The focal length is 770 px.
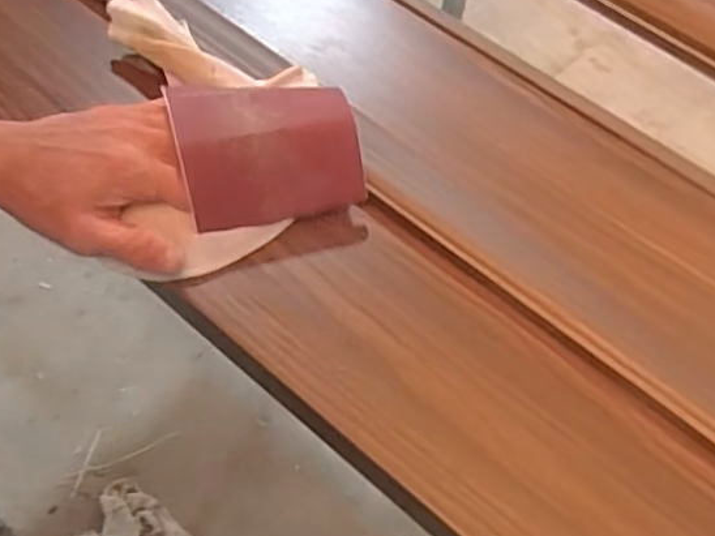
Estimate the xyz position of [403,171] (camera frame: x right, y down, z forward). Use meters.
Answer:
(0.028, -0.059, 0.469)

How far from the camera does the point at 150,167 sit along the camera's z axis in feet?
1.372

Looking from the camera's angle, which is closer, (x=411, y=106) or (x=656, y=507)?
(x=656, y=507)

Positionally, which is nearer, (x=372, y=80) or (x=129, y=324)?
(x=372, y=80)

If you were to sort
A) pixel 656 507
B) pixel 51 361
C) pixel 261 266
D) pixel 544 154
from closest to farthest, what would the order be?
pixel 656 507, pixel 261 266, pixel 544 154, pixel 51 361

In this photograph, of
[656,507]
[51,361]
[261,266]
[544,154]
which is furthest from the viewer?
[51,361]

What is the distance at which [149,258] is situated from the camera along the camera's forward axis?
16.27 inches

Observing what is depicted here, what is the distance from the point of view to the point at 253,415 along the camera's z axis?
1398 millimetres

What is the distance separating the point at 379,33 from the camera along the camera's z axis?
20.74 inches

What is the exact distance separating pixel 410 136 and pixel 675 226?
17.0cm

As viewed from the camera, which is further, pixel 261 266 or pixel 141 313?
pixel 141 313

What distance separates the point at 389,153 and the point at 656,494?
245 mm

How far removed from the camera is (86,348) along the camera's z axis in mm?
1498

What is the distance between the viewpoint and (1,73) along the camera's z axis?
1.654ft

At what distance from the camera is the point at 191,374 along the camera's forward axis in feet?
4.760

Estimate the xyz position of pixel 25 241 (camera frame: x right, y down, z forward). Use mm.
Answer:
(-671, -52, 1549)

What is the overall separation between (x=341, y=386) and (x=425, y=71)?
0.234 metres

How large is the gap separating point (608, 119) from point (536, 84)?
0.053m

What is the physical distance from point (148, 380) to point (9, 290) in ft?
1.168

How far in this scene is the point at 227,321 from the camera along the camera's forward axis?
413 millimetres

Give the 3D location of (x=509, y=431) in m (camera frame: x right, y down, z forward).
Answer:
(0.078, 0.084, 0.391)

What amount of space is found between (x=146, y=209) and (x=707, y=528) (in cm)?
33.5

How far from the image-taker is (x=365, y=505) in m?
1.334
